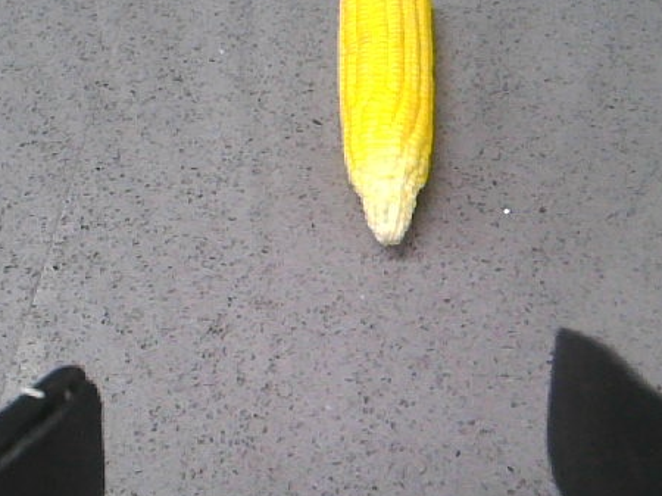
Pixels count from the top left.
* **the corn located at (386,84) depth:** 13.5 in
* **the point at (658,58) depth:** 16.6 in
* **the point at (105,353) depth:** 12.3 in
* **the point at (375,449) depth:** 11.4 in
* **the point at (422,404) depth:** 11.8 in
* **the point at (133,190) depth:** 14.2 in
